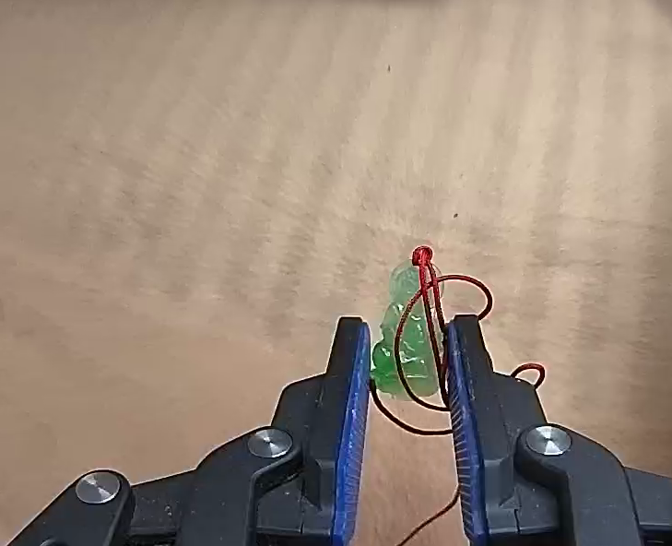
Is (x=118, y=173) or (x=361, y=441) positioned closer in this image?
(x=361, y=441)

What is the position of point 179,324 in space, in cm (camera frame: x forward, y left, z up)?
(20.6, 5.8, -2.0)

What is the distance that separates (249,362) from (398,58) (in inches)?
5.38

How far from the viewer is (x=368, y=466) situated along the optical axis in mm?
175

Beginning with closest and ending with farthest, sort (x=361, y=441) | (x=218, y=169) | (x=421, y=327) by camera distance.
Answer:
(x=361, y=441)
(x=421, y=327)
(x=218, y=169)

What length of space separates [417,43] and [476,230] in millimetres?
91

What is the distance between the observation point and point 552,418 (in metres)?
0.17

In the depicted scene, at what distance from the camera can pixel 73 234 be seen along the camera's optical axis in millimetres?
230

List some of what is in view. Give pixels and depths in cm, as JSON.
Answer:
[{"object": "green pendant", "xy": [405, 340], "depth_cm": 12.5}]

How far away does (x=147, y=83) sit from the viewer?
0.25 metres

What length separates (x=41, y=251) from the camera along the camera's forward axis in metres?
0.23

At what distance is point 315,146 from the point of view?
21.9cm

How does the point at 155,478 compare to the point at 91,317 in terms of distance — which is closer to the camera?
the point at 155,478

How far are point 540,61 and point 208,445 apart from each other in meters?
0.20

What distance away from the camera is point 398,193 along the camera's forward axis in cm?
20.5

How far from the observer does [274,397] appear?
0.19 metres

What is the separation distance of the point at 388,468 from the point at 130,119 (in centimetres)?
18.6

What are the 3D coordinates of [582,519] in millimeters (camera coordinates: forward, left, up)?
(63, -30, -33)
